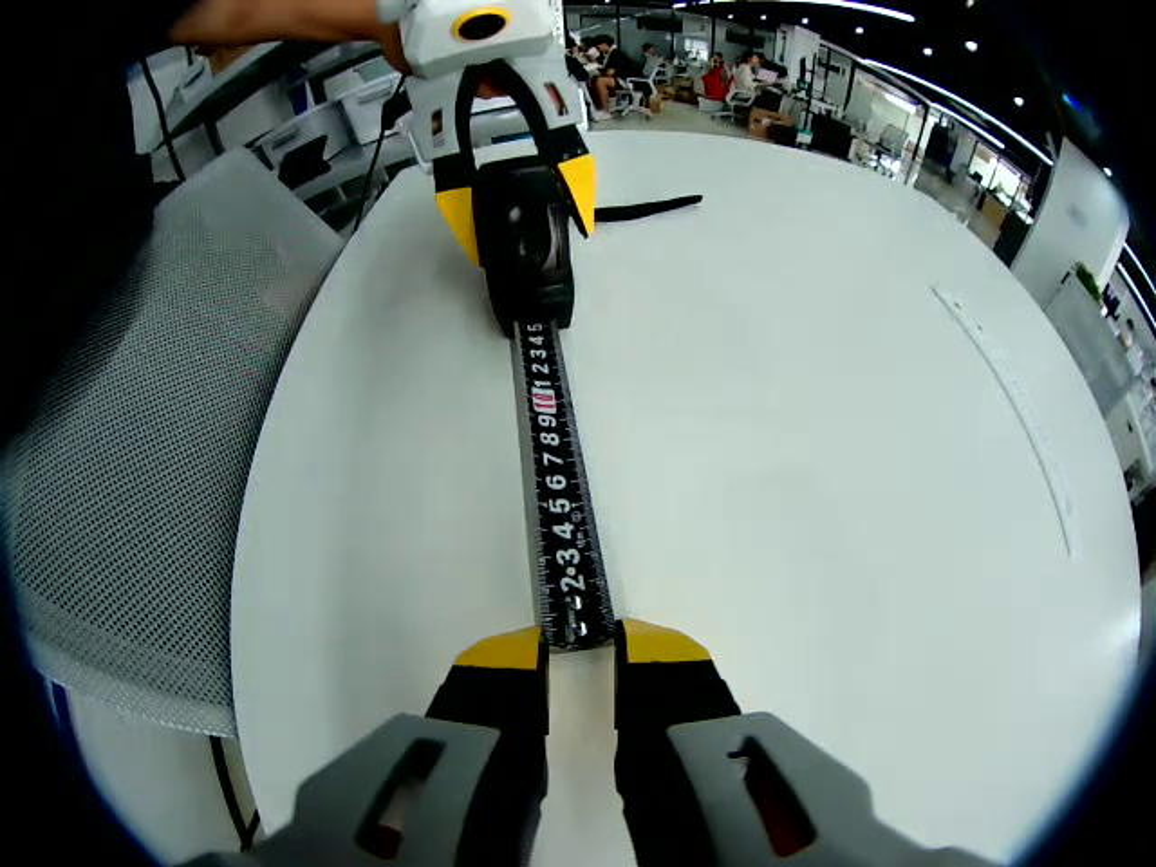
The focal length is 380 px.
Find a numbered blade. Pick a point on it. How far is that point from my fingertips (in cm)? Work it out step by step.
Where the fingertips would meet: pixel (594, 624), depth ≈ 12.5 cm
Numbered blade: pixel (564, 533), depth ≈ 13.3 cm
Ahead = object depth - fingertip depth = 13.3 - 12.5 = 0.8 cm
Right of the fingertips ≈ -1.1 cm
Down from the fingertips ≈ -3.2 cm
Distance = sqrt(ahead^2 + right^2 + down^2) = sqrt(0.8^2 + (-1.1)^2 + (-3.2)^2) = 3.5 cm
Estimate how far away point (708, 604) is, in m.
0.127
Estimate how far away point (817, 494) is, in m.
0.146
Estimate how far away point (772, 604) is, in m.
0.125
